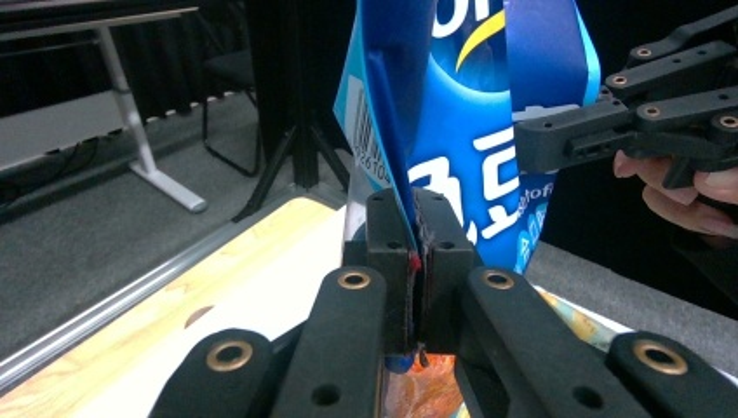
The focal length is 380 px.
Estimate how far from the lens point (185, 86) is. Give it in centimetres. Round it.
217
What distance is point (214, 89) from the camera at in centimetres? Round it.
238
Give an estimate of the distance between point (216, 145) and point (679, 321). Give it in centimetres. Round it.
201
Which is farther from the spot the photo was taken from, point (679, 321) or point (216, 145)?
point (216, 145)
